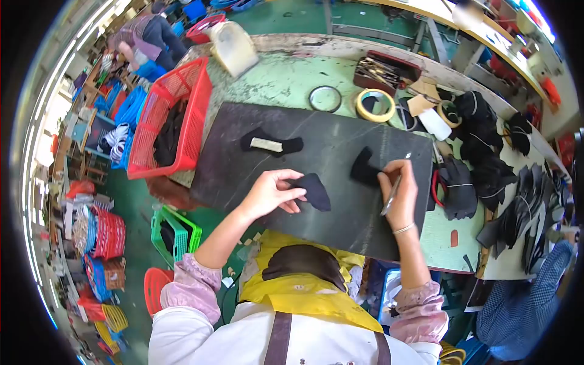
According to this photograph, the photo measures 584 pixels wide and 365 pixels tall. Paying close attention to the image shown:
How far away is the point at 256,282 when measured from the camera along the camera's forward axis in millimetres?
408

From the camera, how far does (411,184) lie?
0.992 ft

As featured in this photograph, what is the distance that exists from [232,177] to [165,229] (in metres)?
1.13

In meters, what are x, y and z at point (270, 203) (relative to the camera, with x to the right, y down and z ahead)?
(-0.054, 0.045, 0.316)

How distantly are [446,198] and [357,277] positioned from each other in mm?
349

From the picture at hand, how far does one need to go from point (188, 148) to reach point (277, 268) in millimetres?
387

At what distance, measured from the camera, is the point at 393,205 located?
0.31 m

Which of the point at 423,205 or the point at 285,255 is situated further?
the point at 285,255

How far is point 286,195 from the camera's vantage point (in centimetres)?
33.5

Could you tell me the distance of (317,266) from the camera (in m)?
0.44

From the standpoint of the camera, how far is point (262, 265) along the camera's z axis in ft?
1.47

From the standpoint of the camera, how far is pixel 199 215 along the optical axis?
1245 mm

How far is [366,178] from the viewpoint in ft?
1.26

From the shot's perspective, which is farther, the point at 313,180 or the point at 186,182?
the point at 186,182

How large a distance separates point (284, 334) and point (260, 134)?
0.41 meters

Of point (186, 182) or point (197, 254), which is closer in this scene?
point (197, 254)

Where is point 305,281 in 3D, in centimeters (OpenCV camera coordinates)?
(0.8, 23.6, 37.9)

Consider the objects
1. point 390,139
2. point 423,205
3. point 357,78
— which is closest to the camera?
point 423,205

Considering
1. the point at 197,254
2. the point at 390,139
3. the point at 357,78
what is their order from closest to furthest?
the point at 197,254 < the point at 390,139 < the point at 357,78

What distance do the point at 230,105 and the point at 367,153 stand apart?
402mm

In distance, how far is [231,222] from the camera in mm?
294

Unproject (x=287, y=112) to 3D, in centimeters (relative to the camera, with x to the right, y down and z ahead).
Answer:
(-3.8, -16.2, 45.0)

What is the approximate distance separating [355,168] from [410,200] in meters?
0.14
